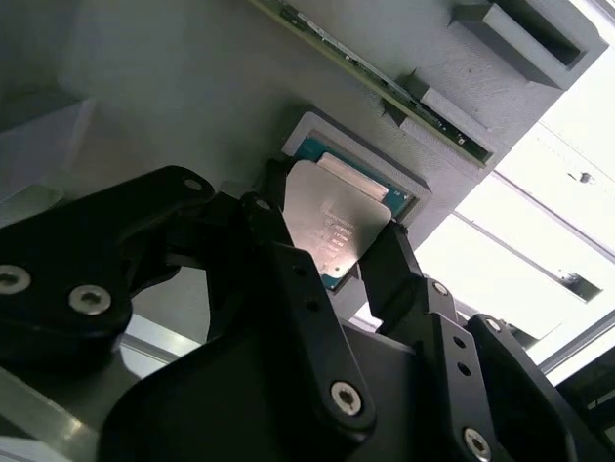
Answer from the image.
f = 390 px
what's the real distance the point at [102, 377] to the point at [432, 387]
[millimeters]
61
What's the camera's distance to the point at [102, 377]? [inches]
2.4
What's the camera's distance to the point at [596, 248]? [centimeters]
18.0
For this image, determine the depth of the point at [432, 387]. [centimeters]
7.8
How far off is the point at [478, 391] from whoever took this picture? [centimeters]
8.0
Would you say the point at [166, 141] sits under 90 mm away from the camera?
no
